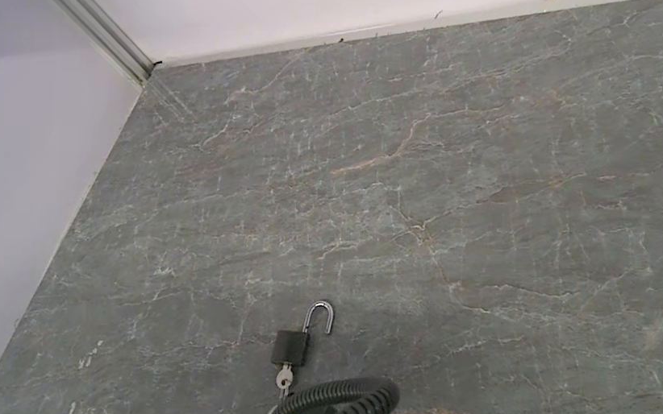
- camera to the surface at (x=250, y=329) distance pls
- ~21.5 in
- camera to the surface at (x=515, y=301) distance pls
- ~17.0 in
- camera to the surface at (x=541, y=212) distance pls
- ~18.0 in
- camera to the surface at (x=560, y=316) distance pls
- ~16.1 in
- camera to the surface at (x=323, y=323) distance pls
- ~20.0 in
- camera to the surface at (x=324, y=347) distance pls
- ~19.6 in
